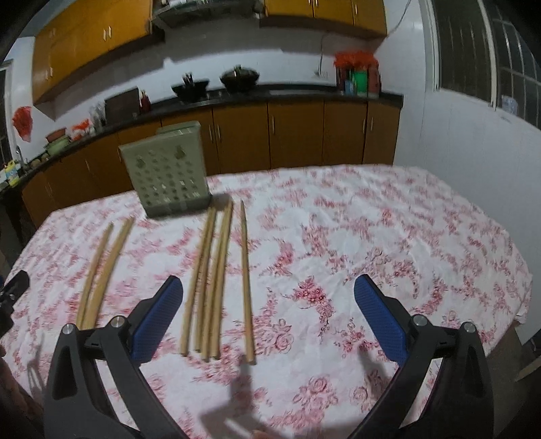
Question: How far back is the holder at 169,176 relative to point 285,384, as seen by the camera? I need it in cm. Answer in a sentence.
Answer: From the camera, the holder at 169,176 is more distant than point 285,384 by 17 centimetres.

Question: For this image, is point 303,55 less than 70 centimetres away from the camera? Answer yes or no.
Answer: no

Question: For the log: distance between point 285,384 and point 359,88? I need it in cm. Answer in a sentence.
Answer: The distance separating point 285,384 and point 359,88 is roughly 215 centimetres.

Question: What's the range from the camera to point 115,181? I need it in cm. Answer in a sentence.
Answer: Judging by eye, point 115,181 is 137 centimetres from the camera.

